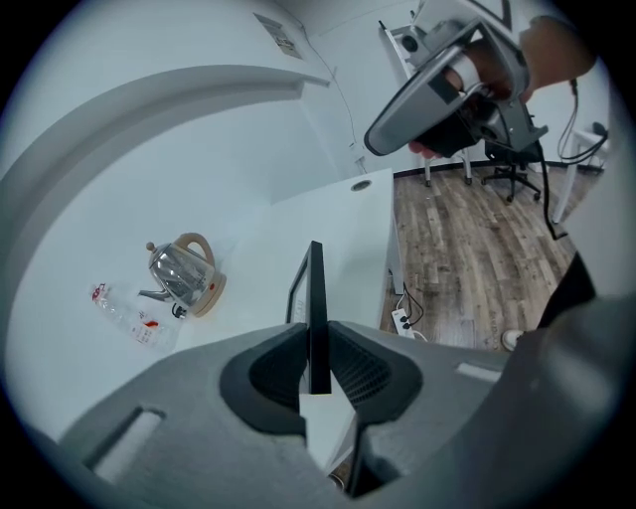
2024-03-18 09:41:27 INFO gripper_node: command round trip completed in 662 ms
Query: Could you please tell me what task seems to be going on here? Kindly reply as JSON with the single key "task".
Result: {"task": "holding a thin, dark-edged object in the gripper's jaws above a white desk"}
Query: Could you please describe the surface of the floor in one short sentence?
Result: The floor has a wood-plank look in brownish-grey tones.
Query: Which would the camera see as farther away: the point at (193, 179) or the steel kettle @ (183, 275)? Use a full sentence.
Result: Ranking the point at (193, 179) and the steel kettle @ (183, 275) by depth, the farther comes out as the point at (193, 179).
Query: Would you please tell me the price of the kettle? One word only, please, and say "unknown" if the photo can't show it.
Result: Unknown
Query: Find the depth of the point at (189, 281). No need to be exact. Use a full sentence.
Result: The camera sees the point at (189, 281) at a depth of 32cm.
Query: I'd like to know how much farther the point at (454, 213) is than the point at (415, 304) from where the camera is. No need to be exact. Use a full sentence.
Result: In this image, the point at (454, 213) is behind the point at (415, 304) by roughly 27cm.
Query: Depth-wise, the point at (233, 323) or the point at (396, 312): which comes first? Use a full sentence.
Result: In the depth comparison of the point at (233, 323) and the point at (396, 312), the closer one is the point at (233, 323).
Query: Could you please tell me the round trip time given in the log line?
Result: It was 662 ms.
